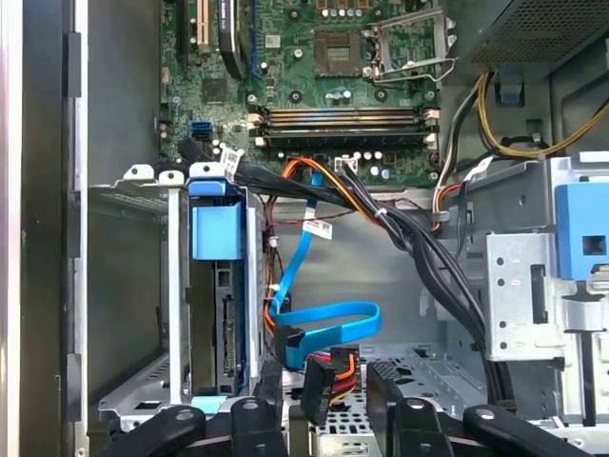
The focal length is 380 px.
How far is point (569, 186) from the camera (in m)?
0.174
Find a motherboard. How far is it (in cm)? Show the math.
Position in the image: (267, 78)
Endpoints: (162, 93), (437, 93)
Apparent size = 437 - 162 = 275 px
Real size ≈ 24.2 cm
Depth = focal length * real size / apparent size = 380 * 24.2 / 275 = 33.4 cm
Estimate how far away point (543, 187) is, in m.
0.189
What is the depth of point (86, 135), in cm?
17.8
